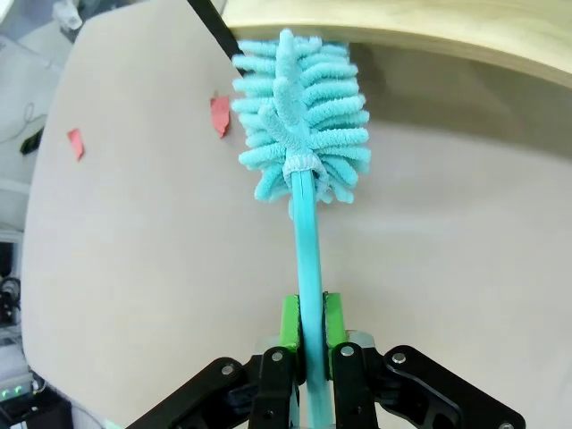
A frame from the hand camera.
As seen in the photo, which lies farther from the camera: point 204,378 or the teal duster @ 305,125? the teal duster @ 305,125
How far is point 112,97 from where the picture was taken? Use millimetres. about 367 millimetres
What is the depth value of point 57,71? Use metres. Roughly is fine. about 1.62 metres
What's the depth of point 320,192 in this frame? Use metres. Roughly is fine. about 0.15 metres
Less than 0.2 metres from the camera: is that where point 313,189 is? yes
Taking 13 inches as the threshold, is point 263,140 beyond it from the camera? no
